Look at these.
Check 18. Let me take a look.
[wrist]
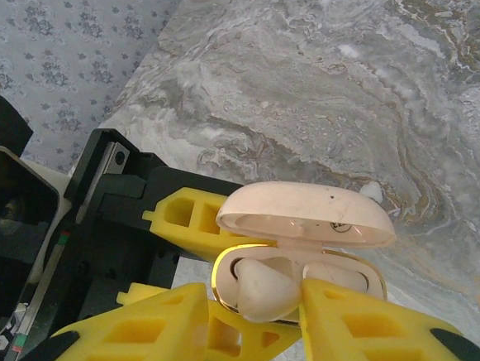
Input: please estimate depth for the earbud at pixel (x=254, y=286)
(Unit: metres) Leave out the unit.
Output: 0.090
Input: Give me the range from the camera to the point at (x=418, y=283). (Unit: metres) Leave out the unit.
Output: 0.231
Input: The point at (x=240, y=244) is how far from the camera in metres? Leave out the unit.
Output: 0.117
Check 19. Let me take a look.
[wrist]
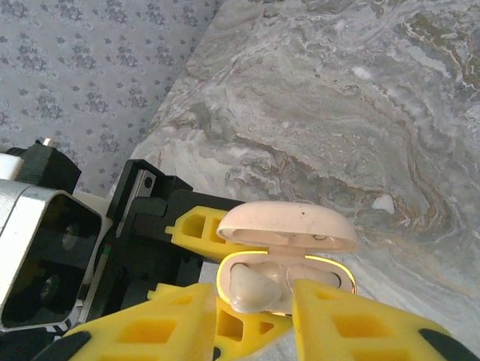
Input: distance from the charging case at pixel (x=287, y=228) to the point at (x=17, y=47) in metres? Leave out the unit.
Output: 0.647
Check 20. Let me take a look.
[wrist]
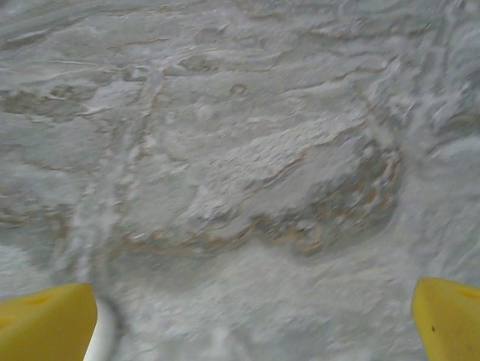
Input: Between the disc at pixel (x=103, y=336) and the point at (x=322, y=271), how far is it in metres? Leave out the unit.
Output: 0.140
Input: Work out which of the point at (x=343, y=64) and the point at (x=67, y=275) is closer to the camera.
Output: point at (x=67, y=275)
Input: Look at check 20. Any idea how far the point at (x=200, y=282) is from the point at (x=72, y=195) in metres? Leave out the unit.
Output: 0.131
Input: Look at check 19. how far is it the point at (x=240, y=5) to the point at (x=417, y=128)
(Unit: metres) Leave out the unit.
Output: 0.524
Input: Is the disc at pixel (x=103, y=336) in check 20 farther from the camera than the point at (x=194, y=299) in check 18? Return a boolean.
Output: True
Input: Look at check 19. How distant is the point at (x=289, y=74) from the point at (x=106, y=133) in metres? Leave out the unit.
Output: 0.419
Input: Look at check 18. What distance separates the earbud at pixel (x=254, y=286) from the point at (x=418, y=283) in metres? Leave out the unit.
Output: 0.194
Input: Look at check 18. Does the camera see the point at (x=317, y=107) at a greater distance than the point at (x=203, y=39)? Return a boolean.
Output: False
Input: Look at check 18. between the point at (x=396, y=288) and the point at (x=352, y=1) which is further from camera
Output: point at (x=352, y=1)
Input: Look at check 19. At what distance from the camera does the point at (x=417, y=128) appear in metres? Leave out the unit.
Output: 0.316
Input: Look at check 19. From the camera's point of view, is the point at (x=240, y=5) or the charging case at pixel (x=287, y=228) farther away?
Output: point at (x=240, y=5)
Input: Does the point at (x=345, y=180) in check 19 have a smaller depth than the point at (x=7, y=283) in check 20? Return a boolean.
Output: False
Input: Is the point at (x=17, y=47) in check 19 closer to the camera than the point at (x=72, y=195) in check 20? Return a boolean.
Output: False
